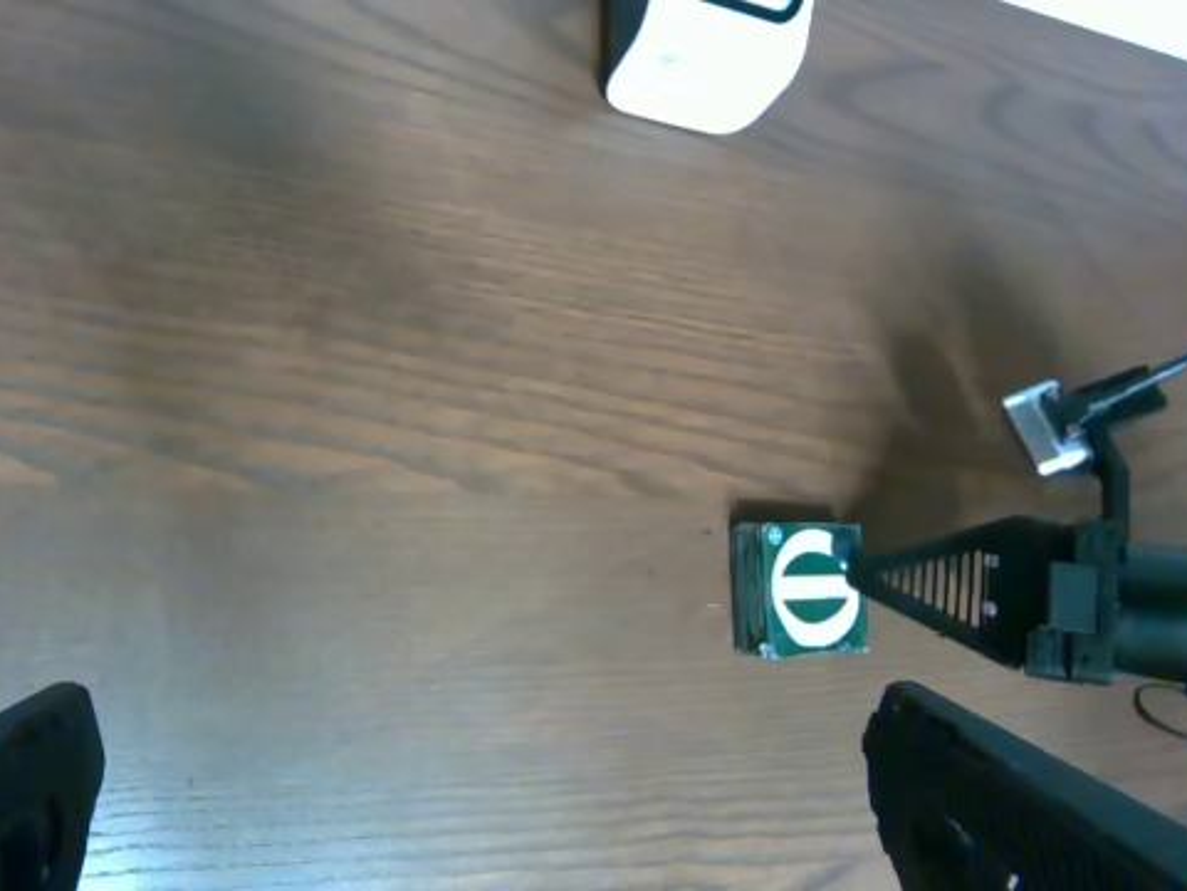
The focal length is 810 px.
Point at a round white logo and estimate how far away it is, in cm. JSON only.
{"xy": [824, 632], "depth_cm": 38.2}
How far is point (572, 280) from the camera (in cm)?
39.3
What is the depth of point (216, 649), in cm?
31.1
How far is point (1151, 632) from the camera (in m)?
0.314
